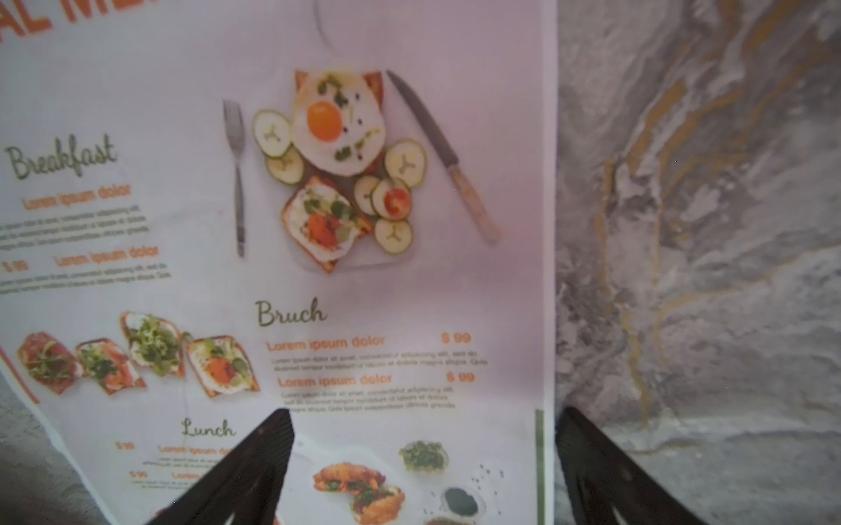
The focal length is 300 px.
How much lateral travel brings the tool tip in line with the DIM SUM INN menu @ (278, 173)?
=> Approximately 40 mm left.
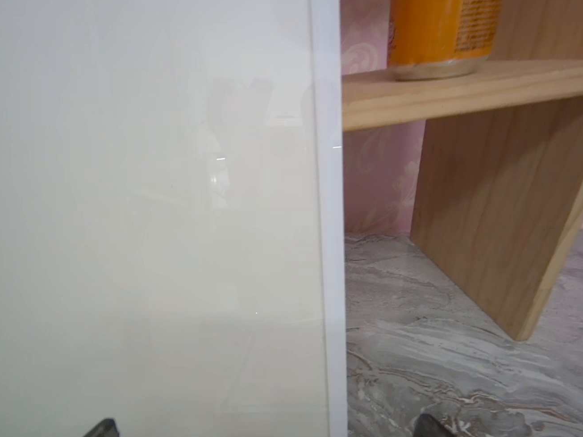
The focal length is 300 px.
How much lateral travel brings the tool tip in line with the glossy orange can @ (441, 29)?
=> Approximately 104 mm right.
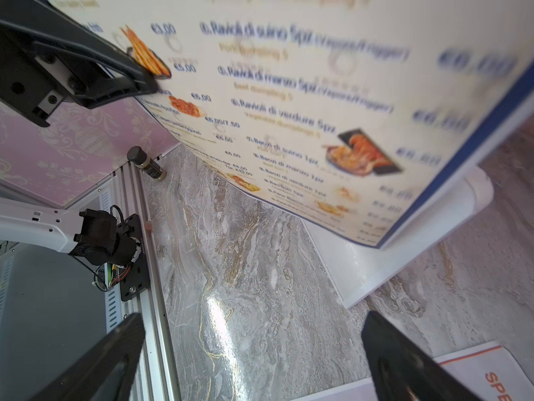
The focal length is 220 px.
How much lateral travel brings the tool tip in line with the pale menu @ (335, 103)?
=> Approximately 34 mm right.
